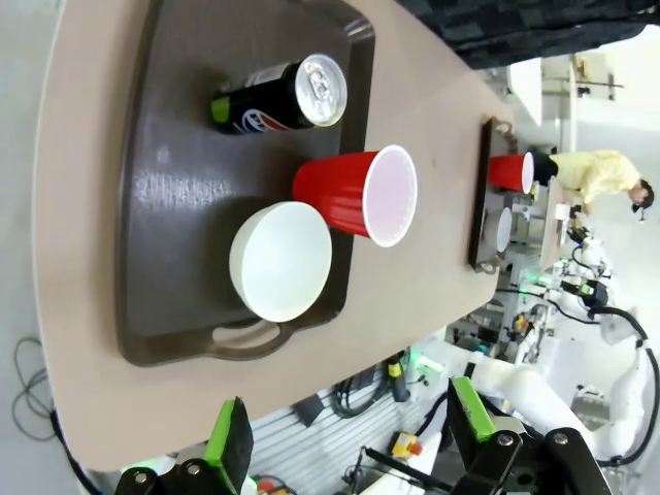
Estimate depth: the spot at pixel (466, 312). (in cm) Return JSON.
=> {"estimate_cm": 95}
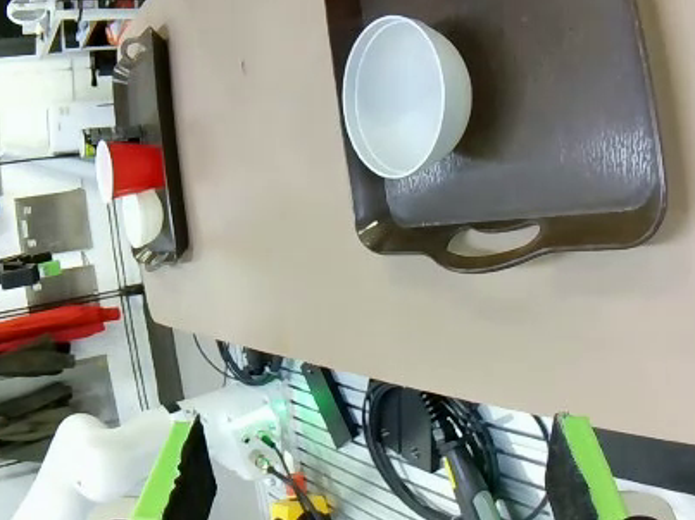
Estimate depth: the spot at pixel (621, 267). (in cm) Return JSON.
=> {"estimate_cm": 36}
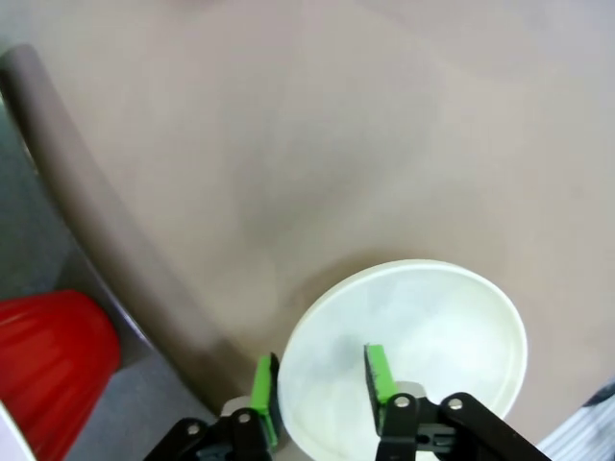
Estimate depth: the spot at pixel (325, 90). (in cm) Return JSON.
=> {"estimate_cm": 16}
